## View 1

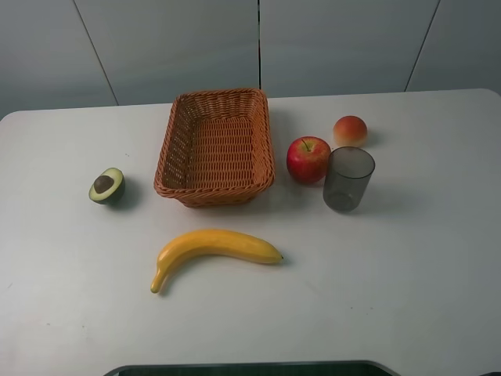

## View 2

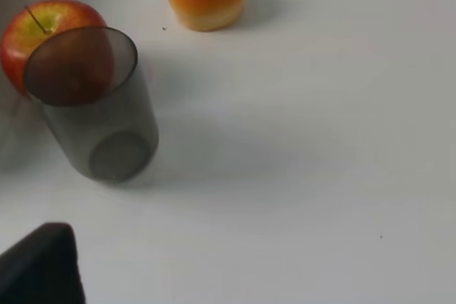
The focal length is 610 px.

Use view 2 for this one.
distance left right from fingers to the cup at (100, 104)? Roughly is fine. left 113 millimeters
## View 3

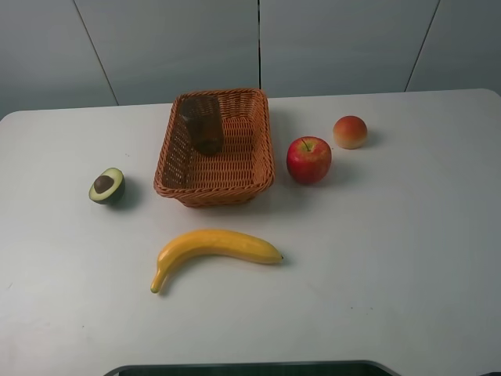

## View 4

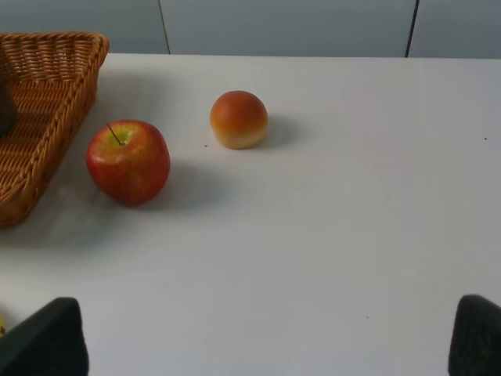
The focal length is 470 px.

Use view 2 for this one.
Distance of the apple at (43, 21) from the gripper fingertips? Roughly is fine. 383 millimeters
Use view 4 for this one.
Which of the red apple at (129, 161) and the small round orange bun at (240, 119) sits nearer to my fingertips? the red apple
